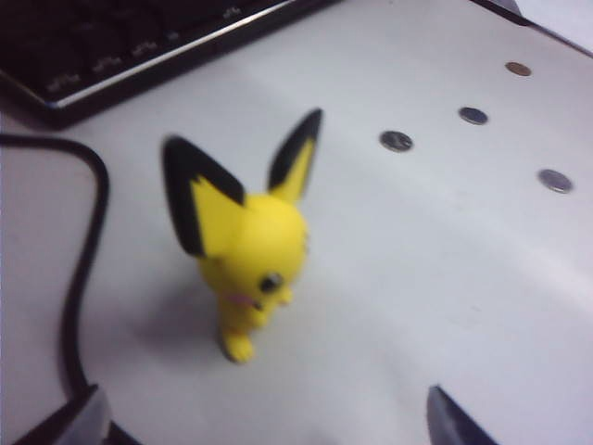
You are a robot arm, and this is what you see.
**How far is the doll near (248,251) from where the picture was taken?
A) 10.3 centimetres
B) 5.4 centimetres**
A) 10.3 centimetres

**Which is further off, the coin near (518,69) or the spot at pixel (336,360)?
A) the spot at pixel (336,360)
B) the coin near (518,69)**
B) the coin near (518,69)

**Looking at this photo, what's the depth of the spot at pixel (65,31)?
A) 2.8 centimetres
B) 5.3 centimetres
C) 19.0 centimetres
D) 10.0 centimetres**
C) 19.0 centimetres

